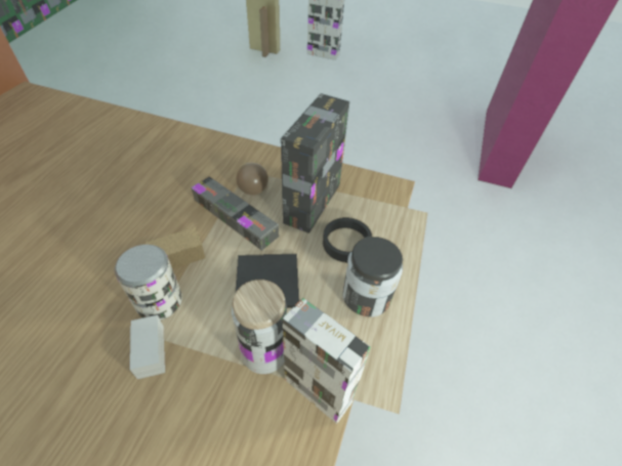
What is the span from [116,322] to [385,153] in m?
1.995

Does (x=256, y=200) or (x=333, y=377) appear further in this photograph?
(x=256, y=200)

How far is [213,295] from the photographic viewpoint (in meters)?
0.668

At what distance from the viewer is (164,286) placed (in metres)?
0.585

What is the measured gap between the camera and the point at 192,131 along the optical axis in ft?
3.170

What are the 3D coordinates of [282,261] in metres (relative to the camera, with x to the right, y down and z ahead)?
(-0.051, 0.051, 0.707)

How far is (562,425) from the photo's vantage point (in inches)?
54.96

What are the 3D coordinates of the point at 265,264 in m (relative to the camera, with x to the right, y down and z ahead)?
(-0.080, 0.056, 0.702)

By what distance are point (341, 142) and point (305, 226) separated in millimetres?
173

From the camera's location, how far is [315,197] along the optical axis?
0.712m

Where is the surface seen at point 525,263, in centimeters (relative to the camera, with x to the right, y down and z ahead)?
(100.5, 14.4, 185.9)

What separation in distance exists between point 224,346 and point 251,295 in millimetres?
161

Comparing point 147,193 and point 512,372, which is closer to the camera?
point 147,193

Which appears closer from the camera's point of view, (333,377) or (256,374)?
(333,377)

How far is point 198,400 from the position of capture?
1.827 feet

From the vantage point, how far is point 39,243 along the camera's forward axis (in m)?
0.727

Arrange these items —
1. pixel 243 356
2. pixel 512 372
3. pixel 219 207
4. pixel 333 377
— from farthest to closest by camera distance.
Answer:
1. pixel 512 372
2. pixel 219 207
3. pixel 243 356
4. pixel 333 377

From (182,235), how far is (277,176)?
262 millimetres

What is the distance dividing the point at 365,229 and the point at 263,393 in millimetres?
342

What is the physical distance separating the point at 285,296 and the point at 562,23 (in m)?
1.681

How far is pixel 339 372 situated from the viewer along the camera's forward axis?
0.425 meters

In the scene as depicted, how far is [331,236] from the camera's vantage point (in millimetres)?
763

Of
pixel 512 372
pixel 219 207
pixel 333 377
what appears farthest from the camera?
pixel 512 372
